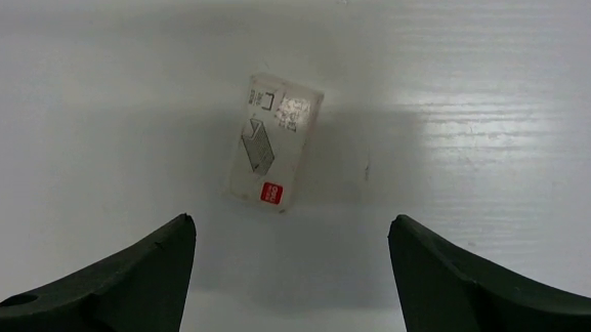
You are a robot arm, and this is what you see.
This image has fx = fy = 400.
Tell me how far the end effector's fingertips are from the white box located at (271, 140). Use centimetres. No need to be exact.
4
